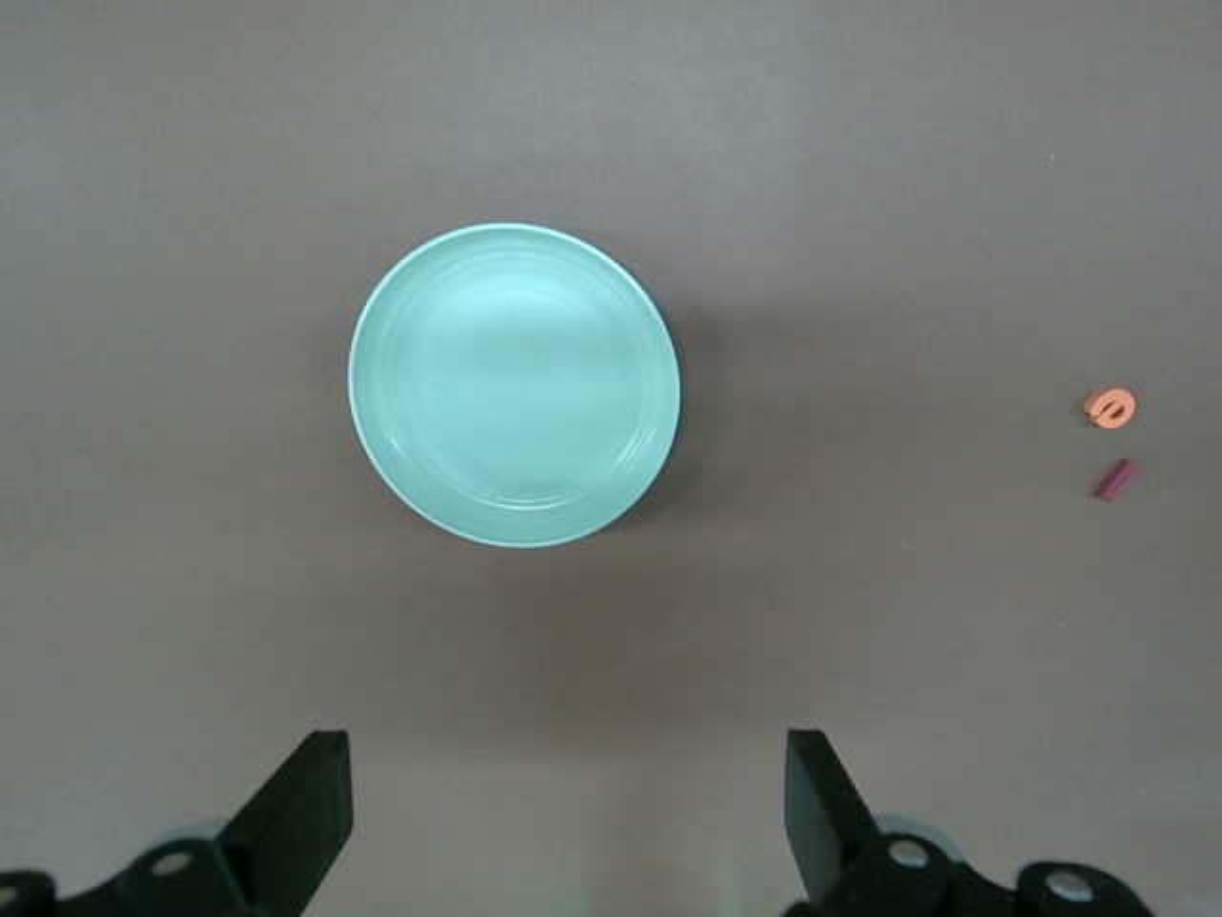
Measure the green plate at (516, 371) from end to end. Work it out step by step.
True span ≈ 19.6 cm
Edge pixels: (350, 384), (678, 384)
Apparent span = 678 − 350 = 328 px
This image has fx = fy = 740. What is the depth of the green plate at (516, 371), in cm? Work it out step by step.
Distance = focal length × true span / apparent span = 740 × 19.6 / 328 = 44.2 cm
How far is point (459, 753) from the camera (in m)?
0.56
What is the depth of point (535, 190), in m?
0.43
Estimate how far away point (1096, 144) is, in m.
0.41
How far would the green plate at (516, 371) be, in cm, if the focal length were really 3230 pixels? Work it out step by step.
Distance = focal length × true span / apparent span = 3230 × 19.6 / 328 = 193.0 cm
